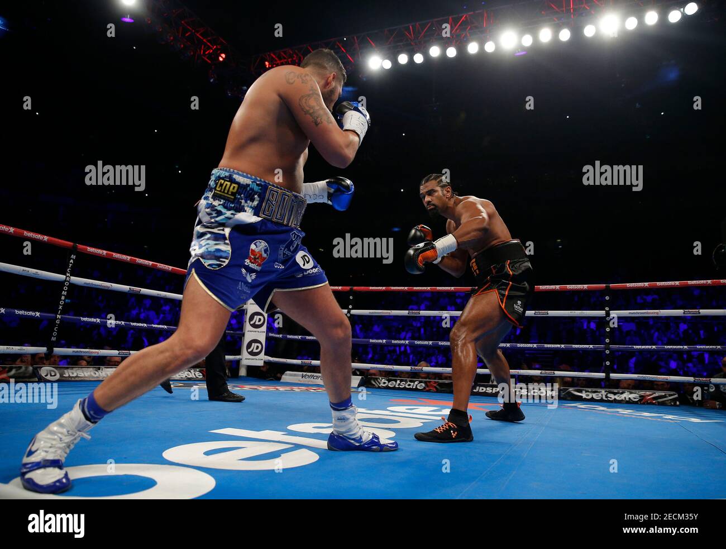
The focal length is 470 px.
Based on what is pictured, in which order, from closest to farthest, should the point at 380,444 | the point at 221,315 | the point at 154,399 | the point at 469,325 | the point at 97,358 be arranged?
the point at 221,315, the point at 380,444, the point at 469,325, the point at 154,399, the point at 97,358

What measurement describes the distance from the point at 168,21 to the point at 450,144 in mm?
6079

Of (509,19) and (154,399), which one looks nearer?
(154,399)

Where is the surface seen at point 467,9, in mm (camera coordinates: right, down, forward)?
(1518, -3865, 6777)

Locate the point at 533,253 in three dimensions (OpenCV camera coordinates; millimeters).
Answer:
(3728, -453, 10195)

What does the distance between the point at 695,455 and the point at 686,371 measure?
23.6 feet

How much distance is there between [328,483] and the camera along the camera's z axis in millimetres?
1230

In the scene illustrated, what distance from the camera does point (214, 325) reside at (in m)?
1.31

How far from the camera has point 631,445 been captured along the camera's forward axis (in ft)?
6.56

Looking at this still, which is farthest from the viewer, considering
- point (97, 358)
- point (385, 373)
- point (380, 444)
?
point (385, 373)

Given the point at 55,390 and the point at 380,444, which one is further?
the point at 55,390

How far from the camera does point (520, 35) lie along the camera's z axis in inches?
266

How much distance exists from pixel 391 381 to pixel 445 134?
7.13m

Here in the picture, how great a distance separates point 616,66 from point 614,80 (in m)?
0.38

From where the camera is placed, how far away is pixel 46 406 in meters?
2.35

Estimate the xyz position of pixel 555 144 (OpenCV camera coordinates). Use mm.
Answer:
(4145, -2796, 9992)

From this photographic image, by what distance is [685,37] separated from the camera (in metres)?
7.47

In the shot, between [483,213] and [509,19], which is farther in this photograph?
[509,19]

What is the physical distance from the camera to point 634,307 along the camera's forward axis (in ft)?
29.3

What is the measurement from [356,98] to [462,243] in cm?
799

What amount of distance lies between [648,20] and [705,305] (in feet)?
17.2
